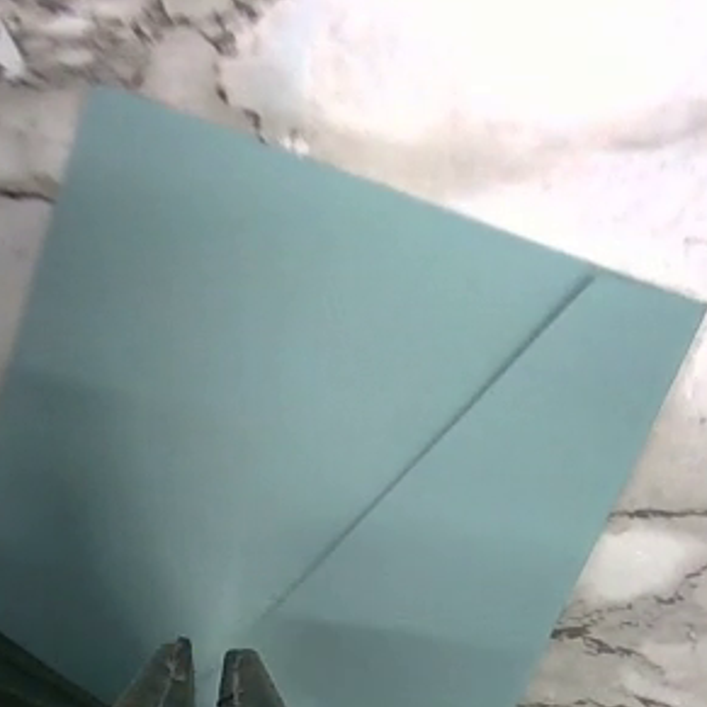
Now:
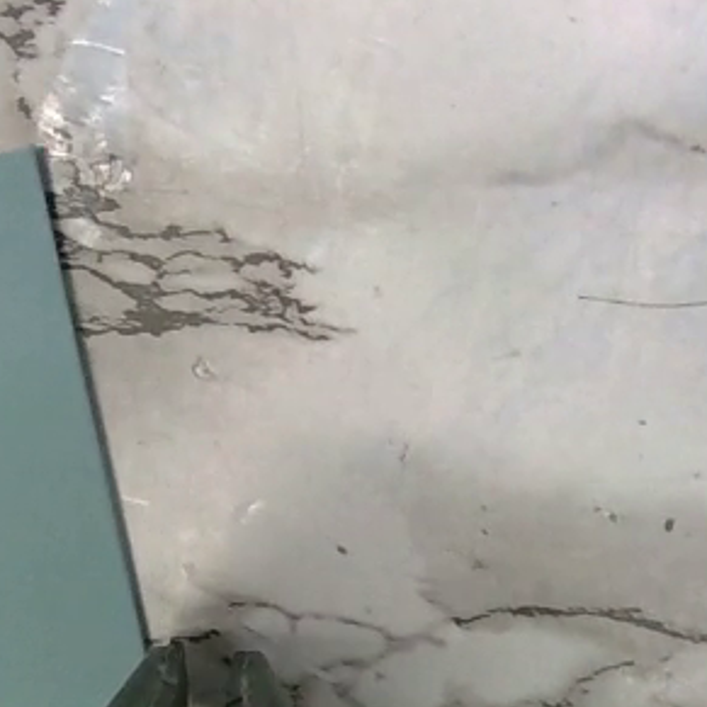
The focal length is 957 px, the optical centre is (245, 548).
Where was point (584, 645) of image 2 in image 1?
[692, 543]
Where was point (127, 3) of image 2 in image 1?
[315, 12]
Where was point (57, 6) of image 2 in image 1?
[256, 15]
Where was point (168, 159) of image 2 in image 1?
[342, 134]
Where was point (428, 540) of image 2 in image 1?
[556, 452]
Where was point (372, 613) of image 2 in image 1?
[506, 520]
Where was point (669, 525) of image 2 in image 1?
out of view
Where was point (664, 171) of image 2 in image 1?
out of view
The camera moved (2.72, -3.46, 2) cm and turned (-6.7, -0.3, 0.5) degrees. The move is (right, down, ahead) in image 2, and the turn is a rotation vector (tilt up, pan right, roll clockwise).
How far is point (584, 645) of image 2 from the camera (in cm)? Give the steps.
In image 1: (692, 543)
Lens distortion: small
Corrected for the turn = (692, 543) rotated by (6.7, 0.3, -0.5) degrees = (701, 426)
Shift in y = 426 − 645 = -219 px
Pixels from centre = 426 − 548 = -122 px
Depth = (focal length × move down − pixels from centre × move ahead) / shift = (957 × (-3.46) − (-122) × 2) / (-219) = (-3311.22 − (-244)) / (-219) = -3067.22 / (-219) = 14.0 cm
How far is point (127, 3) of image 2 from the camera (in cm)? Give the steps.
In image 1: (315, 12)
Lens distortion: small
Corrected for the turn = (315, 12) rotated by (6.7, 0.3, -0.5) degrees = (320, -147)
Shift in x = 320 − 127 = 193 px
Pixels from centre = 320 − 245 = 75 px
Depth = (focal length × move right − pixels from centre × move ahead) / shift = (957 × 2.72 − 75 × 2) / 193 = (2603.04 − 150) / 193 = 2453.04 / 193 = 12.7 cm
